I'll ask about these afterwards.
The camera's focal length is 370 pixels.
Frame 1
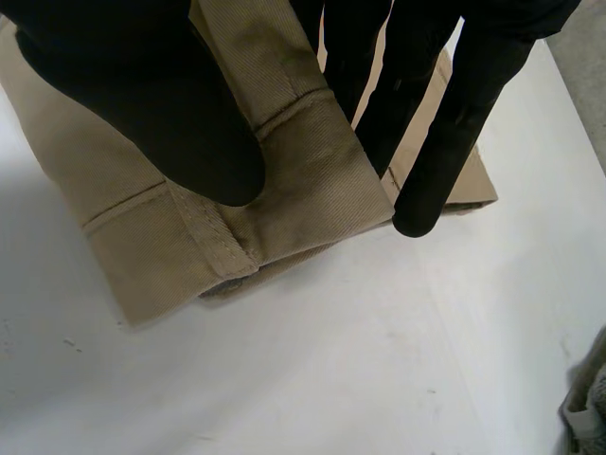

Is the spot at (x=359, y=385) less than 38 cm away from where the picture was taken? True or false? True.
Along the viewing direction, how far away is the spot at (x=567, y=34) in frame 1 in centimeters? 59.9 cm.
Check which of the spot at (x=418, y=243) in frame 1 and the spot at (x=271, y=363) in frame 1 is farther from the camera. The spot at (x=418, y=243) in frame 1.
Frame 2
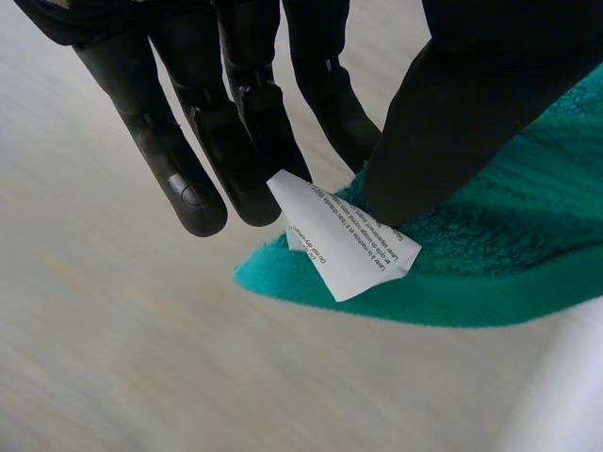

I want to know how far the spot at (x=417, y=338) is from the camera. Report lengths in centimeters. 47.0 cm.
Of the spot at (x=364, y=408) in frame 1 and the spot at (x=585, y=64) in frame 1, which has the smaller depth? The spot at (x=364, y=408) in frame 1.
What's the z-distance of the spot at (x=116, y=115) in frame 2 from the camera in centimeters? 54.6 cm.
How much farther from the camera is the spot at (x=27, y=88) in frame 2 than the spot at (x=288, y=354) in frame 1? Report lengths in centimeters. 38.3 cm.
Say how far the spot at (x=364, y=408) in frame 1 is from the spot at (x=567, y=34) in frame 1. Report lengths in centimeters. 69.9 cm.
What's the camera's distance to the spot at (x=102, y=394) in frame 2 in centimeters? 46.4 cm.
